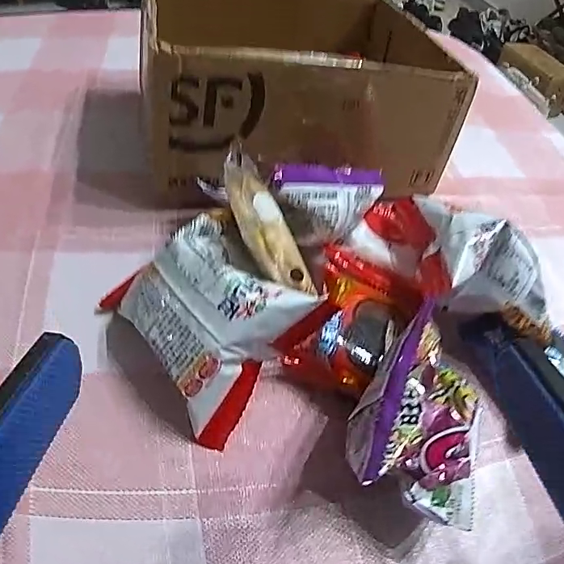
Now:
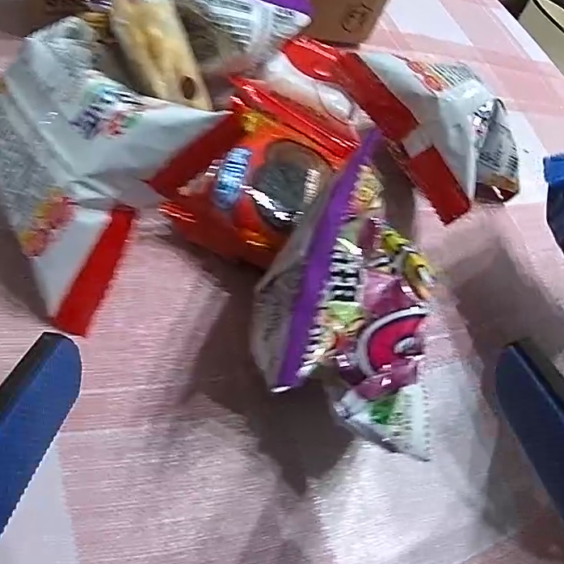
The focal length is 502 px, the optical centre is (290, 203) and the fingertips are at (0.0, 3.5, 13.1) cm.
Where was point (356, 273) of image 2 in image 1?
[419, 405]
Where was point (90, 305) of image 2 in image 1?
[226, 429]
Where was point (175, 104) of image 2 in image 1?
[288, 288]
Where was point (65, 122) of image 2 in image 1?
[212, 307]
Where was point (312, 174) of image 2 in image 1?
[389, 326]
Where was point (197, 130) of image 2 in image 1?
[306, 311]
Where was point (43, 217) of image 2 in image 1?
[196, 371]
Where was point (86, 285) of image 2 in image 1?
[224, 415]
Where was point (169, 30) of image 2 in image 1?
[280, 233]
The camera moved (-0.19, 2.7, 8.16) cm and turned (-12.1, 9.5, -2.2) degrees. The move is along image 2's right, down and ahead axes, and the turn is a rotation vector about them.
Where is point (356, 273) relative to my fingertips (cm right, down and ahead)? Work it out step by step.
Match in image 1: (419, 405)
Lens distortion: too large to triangulate
Estimated depth ≈ 17.7 cm
Right of the camera = (x - centre x) · depth / focal length = (356 - 290) · 17.7 / 502 = 2.3 cm
Down from the camera = (y - centre y) · depth / focal length = (273 - 203) · 17.7 / 502 = 2.5 cm
Offset = (right, down, depth) - fingertips = (2.3, 2.5, 17.7) - (0.0, 3.5, 13.1) = (2.3, -1.0, 4.6) cm
Is that point where the fingertips would close? no
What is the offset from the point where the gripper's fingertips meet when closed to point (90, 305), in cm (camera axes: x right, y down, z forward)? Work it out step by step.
Match in image 1: (226, 429)
Lens distortion: too large to triangulate
Estimated depth ≈ 19.0 cm
Right of the camera ≈ -8.2 cm
Down from the camera ≈ 4.2 cm
Offset = (right, down, depth) - fingertips = (-8.2, 4.2, 19.0) - (0.0, 3.5, 13.1) = (-8.2, 0.7, 5.9) cm
Is that point where the fingertips would close? no
